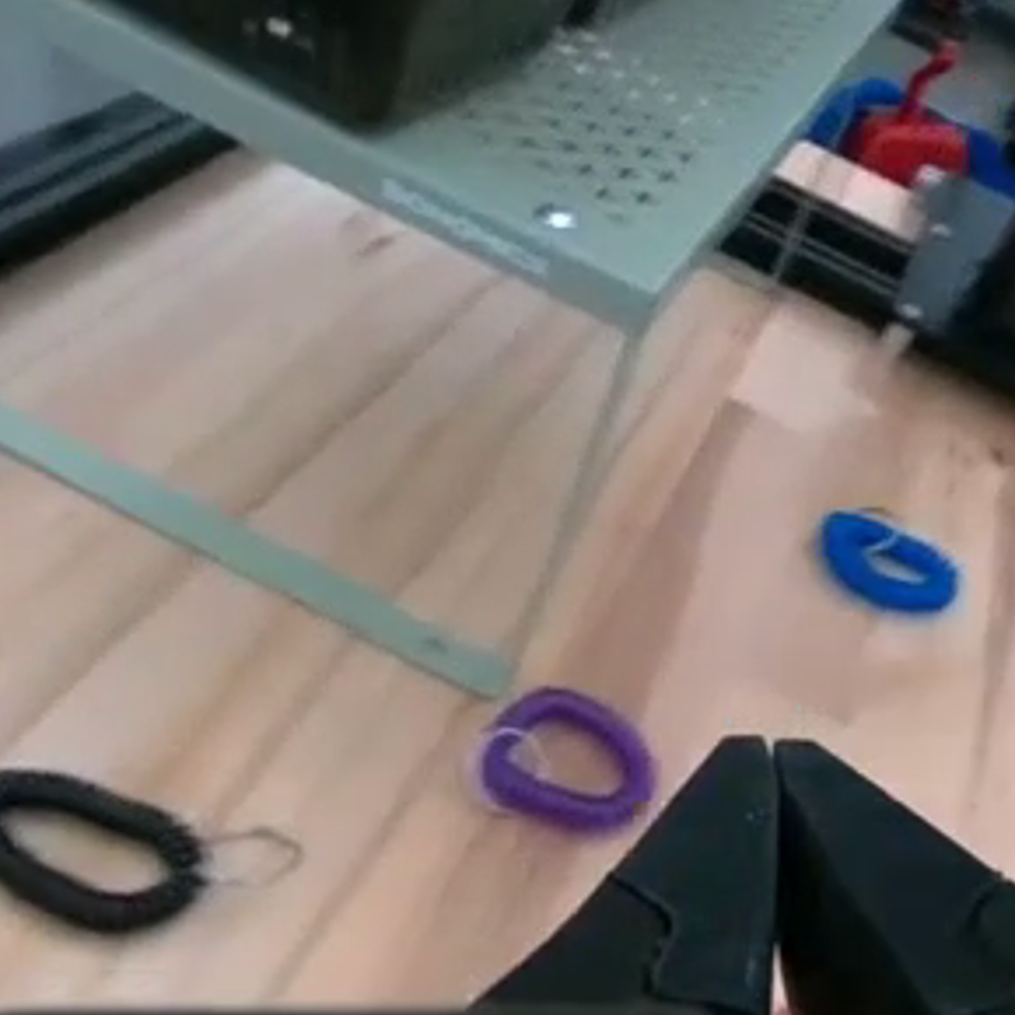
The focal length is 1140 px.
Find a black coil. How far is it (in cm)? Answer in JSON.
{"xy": [50, 890], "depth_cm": 26.4}
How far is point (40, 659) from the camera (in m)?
0.310
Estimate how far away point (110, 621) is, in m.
0.326
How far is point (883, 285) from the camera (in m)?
0.581
